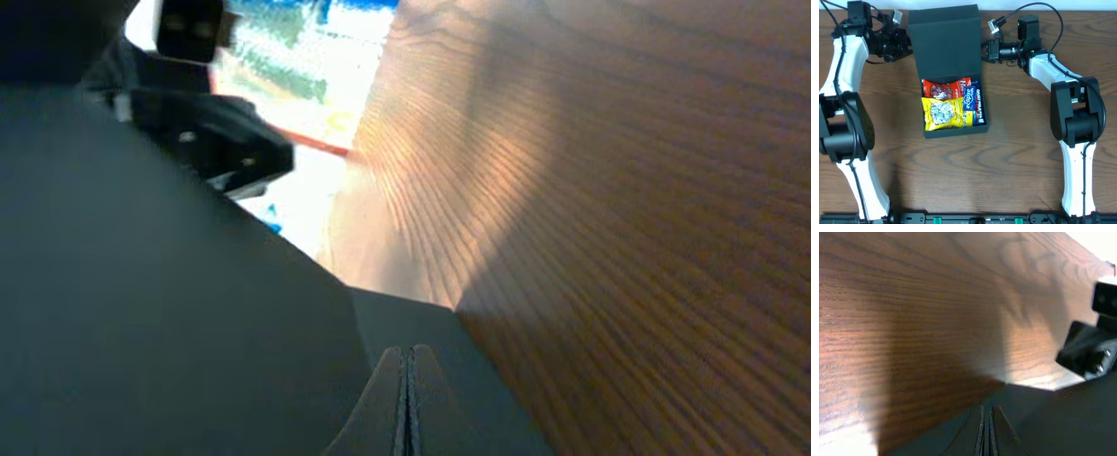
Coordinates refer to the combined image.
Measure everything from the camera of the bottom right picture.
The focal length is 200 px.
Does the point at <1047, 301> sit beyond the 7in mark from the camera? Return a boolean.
True
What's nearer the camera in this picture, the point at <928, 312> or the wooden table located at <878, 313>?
The wooden table located at <878, 313>
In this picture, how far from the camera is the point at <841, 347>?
About 7.0in
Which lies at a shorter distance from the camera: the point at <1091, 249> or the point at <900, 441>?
The point at <900, 441>
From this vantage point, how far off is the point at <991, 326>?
About 11.9in
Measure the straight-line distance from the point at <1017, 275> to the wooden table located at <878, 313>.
About 9.5in
